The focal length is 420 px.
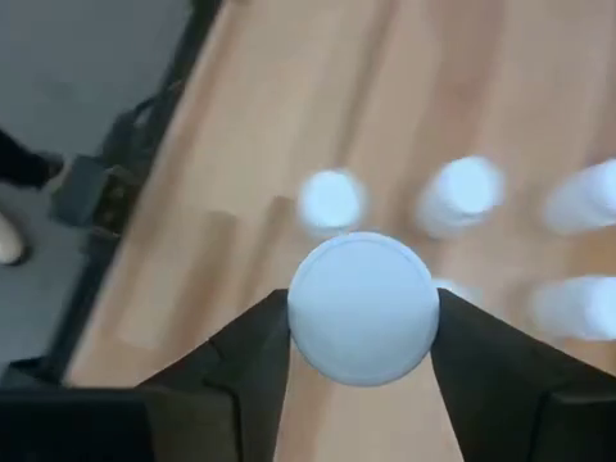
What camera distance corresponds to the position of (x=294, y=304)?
0.320 ft

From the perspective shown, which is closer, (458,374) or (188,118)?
(458,374)

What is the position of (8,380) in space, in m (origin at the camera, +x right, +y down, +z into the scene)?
(-0.205, 0.102, 0.287)

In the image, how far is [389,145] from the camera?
1.053 feet

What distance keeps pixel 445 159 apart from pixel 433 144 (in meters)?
0.02

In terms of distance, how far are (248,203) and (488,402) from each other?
259 mm

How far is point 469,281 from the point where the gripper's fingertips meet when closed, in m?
0.22

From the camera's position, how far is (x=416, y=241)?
307 mm

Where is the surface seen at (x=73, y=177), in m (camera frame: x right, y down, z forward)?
(-0.147, -0.033, 0.263)

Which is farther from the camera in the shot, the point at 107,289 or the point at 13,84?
the point at 13,84

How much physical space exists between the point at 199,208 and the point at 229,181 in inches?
1.18

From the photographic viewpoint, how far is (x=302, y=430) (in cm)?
28.4

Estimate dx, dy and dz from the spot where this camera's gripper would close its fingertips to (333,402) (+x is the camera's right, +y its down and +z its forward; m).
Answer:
(0.004, 0.100, 0.178)

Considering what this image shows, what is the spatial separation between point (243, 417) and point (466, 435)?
0.05 metres

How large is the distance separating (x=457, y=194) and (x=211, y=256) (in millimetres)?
177

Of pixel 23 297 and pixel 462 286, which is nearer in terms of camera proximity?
pixel 462 286

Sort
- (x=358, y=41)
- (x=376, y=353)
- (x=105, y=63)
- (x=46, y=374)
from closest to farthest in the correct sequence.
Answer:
1. (x=376, y=353)
2. (x=46, y=374)
3. (x=358, y=41)
4. (x=105, y=63)

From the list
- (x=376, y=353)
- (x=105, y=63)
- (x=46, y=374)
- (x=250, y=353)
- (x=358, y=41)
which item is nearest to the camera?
(x=250, y=353)

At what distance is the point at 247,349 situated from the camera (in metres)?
0.07

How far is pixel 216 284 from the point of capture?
30.4 centimetres

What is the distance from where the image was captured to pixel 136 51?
469mm

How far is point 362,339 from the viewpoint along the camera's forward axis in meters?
0.10

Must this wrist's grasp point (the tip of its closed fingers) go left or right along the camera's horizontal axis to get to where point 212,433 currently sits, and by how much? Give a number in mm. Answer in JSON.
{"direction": "left", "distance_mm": 25}

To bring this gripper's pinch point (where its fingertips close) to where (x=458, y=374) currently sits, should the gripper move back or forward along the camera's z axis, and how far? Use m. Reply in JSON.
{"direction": "back", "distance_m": 0.024}

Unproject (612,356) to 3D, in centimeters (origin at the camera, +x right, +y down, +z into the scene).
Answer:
(21.8, 8.9, 28.8)

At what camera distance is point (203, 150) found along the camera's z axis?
0.32 metres

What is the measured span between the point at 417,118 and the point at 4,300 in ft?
1.26
